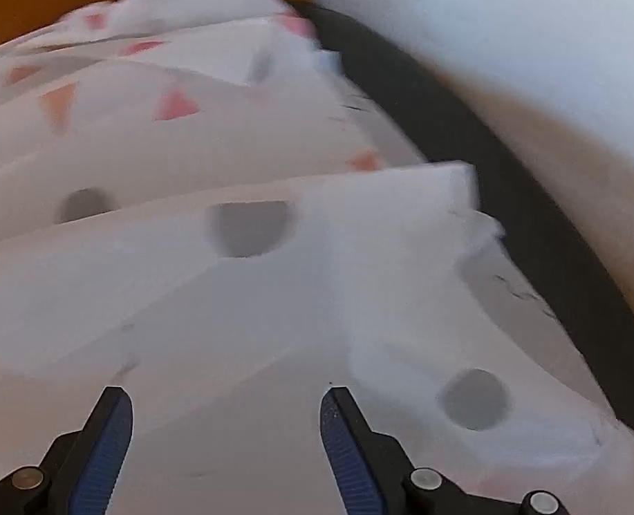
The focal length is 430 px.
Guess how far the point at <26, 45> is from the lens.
That's 237 millimetres.
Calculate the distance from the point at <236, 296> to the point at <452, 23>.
I'd say 294 millimetres.
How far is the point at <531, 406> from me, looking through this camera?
About 153 millimetres from the camera.
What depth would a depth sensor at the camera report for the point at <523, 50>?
I'd say 263 millimetres.
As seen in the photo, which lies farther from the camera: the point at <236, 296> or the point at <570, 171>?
The point at <570, 171>, by depth.
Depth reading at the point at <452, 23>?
About 304 millimetres from the camera.
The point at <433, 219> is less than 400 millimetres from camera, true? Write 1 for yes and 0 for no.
1
